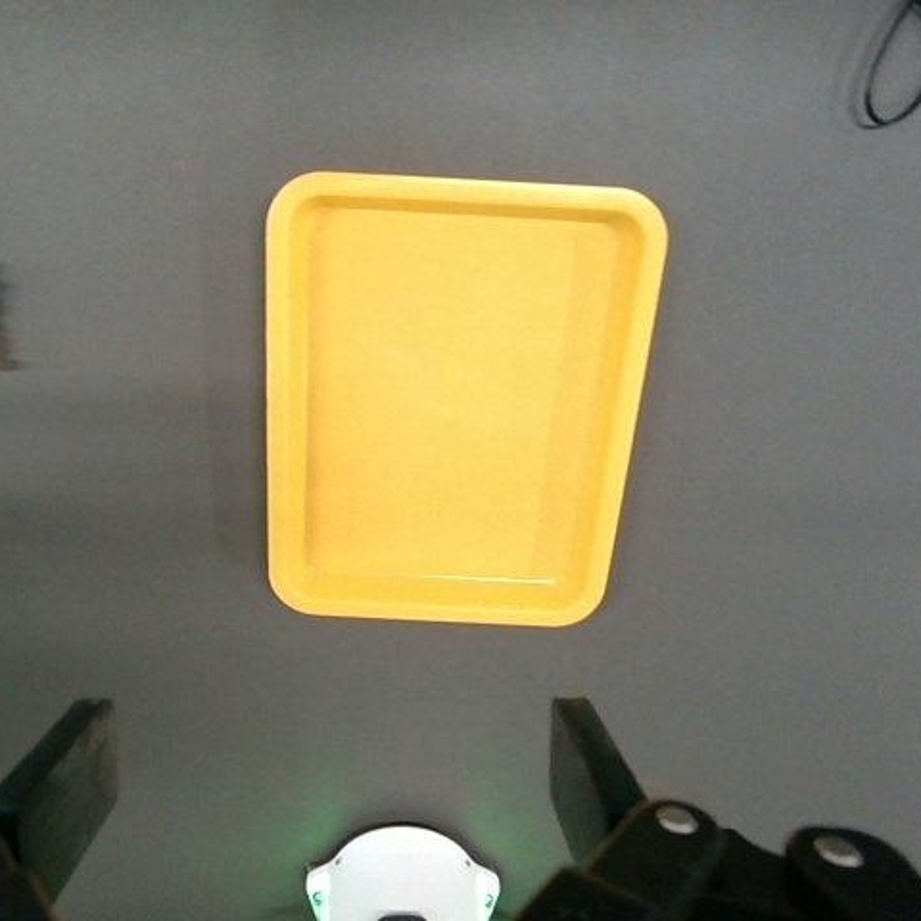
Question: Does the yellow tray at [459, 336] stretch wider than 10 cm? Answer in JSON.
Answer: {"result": true}

